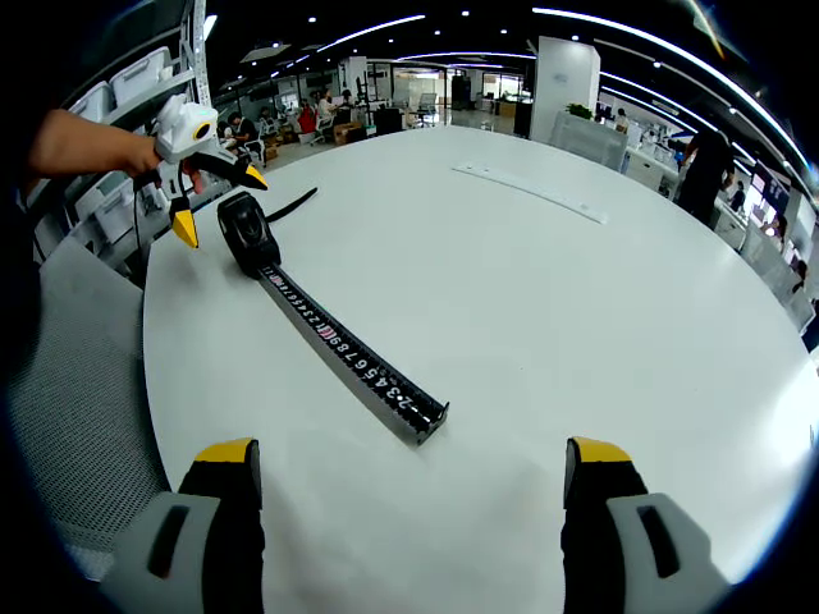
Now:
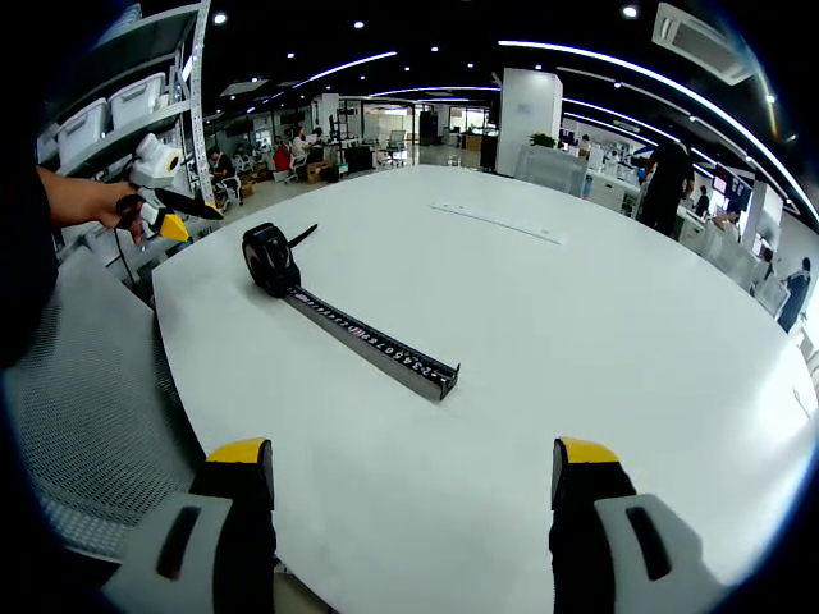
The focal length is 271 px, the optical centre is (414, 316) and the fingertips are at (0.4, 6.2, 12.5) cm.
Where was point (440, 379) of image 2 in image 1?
[422, 418]
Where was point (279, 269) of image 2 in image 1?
[252, 246]
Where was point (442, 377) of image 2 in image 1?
[425, 415]
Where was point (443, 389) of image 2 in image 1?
[426, 431]
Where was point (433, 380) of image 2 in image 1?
[411, 417]
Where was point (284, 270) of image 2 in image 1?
[258, 247]
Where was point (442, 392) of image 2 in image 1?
[423, 434]
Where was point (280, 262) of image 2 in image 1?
[253, 238]
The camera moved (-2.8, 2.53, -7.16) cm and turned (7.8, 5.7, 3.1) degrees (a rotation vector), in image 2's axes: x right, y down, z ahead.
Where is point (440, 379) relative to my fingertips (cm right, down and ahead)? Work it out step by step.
Match in image 1: (422, 418)
Lens distortion: small
Without the rotation = (422, 418) rotated by (-7.8, -5.7, -3.1) degrees = (402, 463)
Shift in y = 463 - 379 = 84 px
Pixels from centre = 463 - 316 = 147 px
Depth = (focal length * move down - pixels from centre * move ahead) / shift = (271 * 2.53 - 147 * (-7.16)) / 84 = (685.63 - (-1052.52)) / 84 = 1738.15 / 84 = 20.7 cm
Right of the camera: about 2.0 cm
Down from the camera: about 5.0 cm
Offset = (right, down, depth) - fingertips = (2.0, 5.0, 20.7) - (0.4, 6.2, 12.5) = (1.6, -1.2, 8.2) cm
Is that point where the fingertips would close? no
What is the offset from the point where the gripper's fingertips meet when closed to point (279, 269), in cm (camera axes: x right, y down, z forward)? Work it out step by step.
Match in image 1: (252, 246)
Lens distortion: too large to triangulate
Estimated depth: about 29.8 cm
Right of the camera: about -16.4 cm
Down from the camera: about -5.8 cm
Offset = (right, down, depth) - fingertips = (-16.4, -5.8, 29.8) - (0.4, 6.2, 12.5) = (-16.8, -12.0, 17.3) cm
Is that point where the fingertips would close? no
